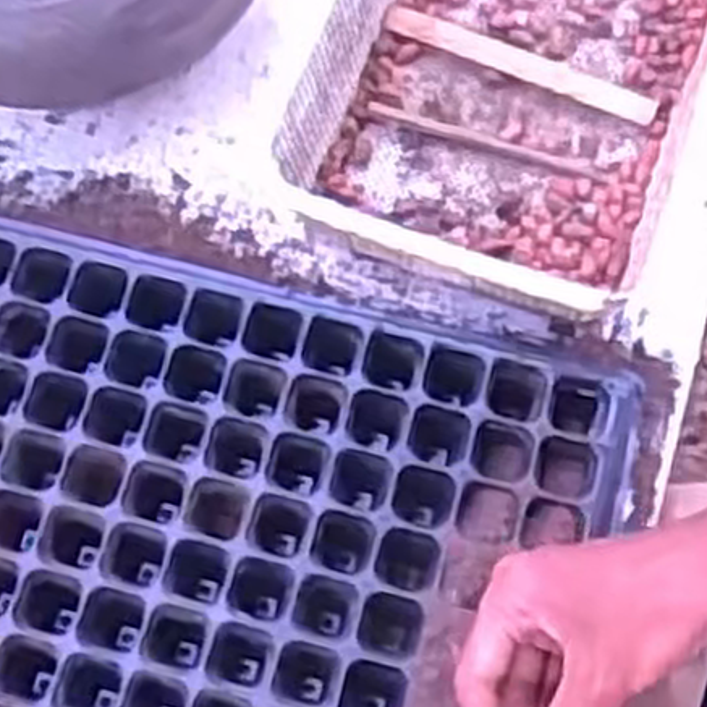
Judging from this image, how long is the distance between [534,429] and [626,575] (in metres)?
0.164

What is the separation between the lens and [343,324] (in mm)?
660

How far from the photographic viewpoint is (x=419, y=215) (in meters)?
0.714

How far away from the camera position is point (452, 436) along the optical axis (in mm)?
661

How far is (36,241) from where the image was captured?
68.0 cm

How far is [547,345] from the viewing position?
0.701 m

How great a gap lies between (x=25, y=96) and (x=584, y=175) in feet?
1.025

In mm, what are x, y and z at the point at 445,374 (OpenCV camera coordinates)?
(48, 11, 672)

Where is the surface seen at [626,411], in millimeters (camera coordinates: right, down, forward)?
(138, 29, 647)

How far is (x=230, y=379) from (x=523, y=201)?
196 mm

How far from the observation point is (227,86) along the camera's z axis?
76.3 cm

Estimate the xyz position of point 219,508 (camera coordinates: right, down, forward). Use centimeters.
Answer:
(-6.8, 7.8, 64.9)

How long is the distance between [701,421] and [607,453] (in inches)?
32.39

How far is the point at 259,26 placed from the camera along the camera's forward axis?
0.774 metres

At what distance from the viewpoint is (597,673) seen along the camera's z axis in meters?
0.487

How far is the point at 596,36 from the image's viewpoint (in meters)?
0.754

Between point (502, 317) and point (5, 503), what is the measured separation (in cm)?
28.0
